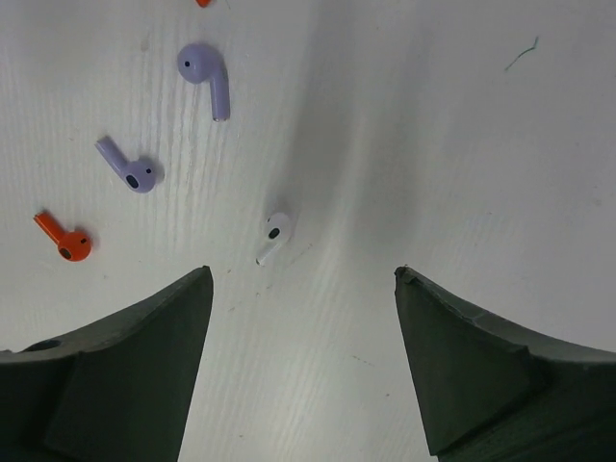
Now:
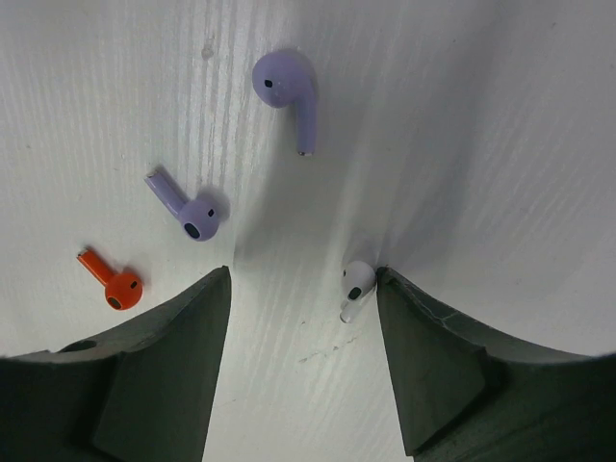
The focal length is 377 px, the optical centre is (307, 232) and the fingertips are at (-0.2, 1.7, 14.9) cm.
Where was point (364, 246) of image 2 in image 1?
[281, 201]
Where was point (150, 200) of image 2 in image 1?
[99, 164]
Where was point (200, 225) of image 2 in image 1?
[139, 178]
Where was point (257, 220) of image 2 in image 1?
[187, 178]
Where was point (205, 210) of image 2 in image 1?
[144, 168]
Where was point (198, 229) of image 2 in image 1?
[138, 180]
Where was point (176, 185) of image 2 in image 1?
[121, 151]
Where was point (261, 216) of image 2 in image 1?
[190, 174]
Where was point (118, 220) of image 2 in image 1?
[71, 183]
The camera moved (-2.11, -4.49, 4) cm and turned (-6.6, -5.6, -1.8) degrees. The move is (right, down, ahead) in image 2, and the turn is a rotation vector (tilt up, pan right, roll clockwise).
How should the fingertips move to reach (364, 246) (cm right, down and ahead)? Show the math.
In image 1: (281, 201)
Lens distortion: small
With the camera's turn undone = (281, 201) rotated by (6.6, 5.6, 1.8) degrees = (319, 156)
Parallax in y = 156 - 246 = -90 px
Pixels from centre = 156 - 232 = -76 px
Depth = (focal length * move down - pixels from centre * move ahead) / parallax = (377 * (-4.49) - (-76) * 4) / (-90) = (-1692.73 - (-304)) / (-90) = -1388.73 / (-90) = 15.4 cm
Right of the camera = (x - centre x) * depth / focal length = (364 - 307) * 15.4 / 377 = 2.3 cm
Down from the camera = (y - centre y) * depth / focal length = (246 - 232) * 15.4 / 377 = 0.6 cm
Offset = (right, down, depth) - fingertips = (2.3, 0.6, 15.4) - (-0.2, 1.7, 14.9) = (2.5, -1.1, 0.5) cm
Between the fingers? maybe
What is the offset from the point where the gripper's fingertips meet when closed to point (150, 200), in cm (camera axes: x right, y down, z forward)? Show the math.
In image 1: (99, 164)
Lens distortion: small
With the camera's turn undone = (99, 164) rotated by (6.6, 5.6, 1.8) degrees = (143, 116)
Parallax in y = 116 - 200 = -84 px
Pixels from centre = 116 - 232 = -116 px
Depth = (focal length * move down - pixels from centre * move ahead) / parallax = (377 * (-4.49) - (-116) * 4) / (-84) = (-1692.73 - (-464)) / (-84) = -1228.73 / (-84) = 14.6 cm
Right of the camera = (x - centre x) * depth / focal length = (150 - 307) * 14.6 / 377 = -6.1 cm
Down from the camera = (y - centre y) * depth / focal length = (200 - 232) * 14.6 / 377 = -1.2 cm
Offset = (right, down, depth) - fingertips = (-6.1, -1.2, 14.6) - (-0.2, 1.7, 14.9) = (-5.9, -2.9, -0.3) cm
Between the fingers? no
